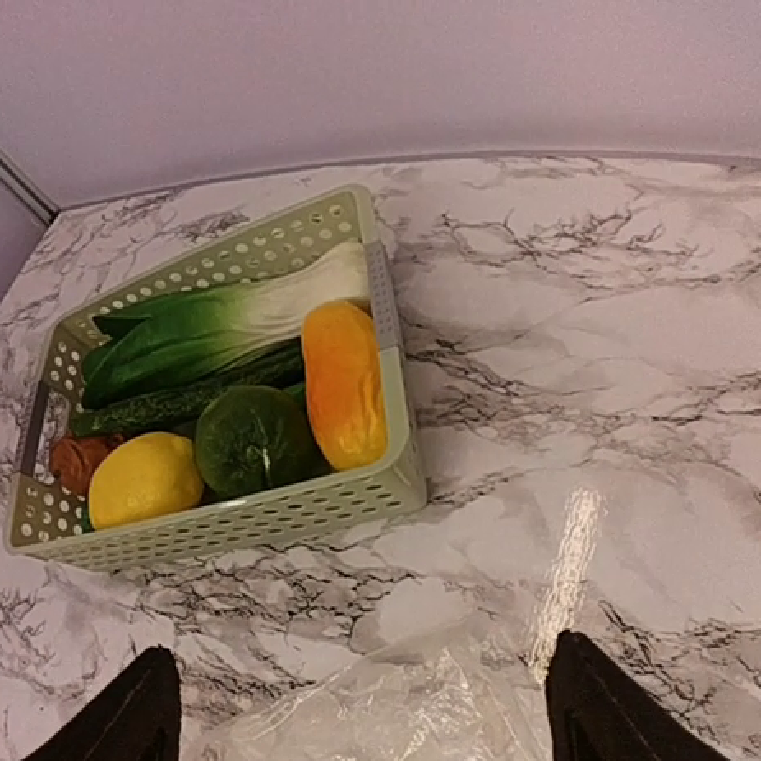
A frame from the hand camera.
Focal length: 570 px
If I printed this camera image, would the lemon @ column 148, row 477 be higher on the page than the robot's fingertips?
Yes
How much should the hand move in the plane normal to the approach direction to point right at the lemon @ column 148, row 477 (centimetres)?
Left 12.2 cm, down 9.9 cm
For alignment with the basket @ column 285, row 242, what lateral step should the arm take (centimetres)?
Left 4.8 cm
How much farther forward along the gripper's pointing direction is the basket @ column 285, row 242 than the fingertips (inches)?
13.4 in
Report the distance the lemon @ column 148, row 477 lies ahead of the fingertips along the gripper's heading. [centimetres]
20.5 cm
